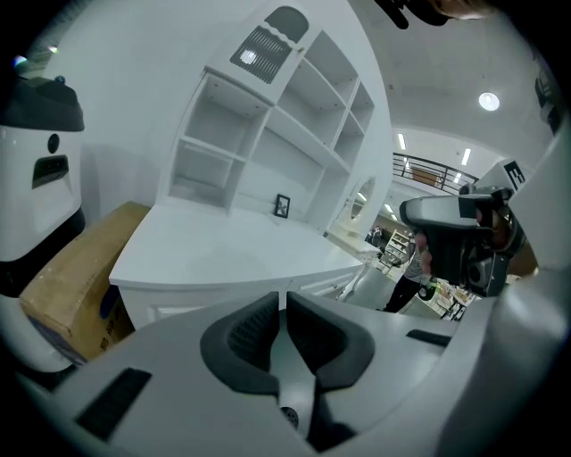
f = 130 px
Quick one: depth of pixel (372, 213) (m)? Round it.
About 2.20 m
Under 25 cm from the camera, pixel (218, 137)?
Nope
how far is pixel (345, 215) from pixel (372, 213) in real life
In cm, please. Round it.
About 104 cm
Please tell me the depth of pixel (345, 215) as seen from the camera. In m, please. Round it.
About 1.59 m
